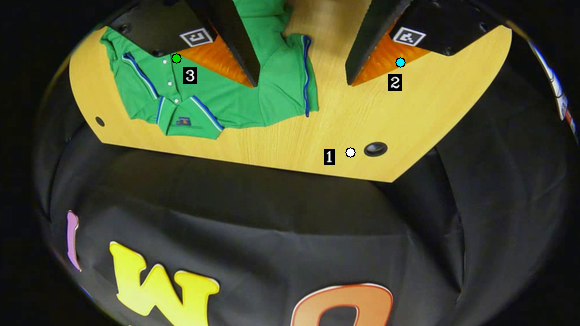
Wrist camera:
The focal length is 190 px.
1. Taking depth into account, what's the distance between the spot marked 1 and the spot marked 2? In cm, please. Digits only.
31.5
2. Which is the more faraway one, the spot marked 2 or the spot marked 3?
spot marked 3
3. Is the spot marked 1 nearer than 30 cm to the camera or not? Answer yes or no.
No
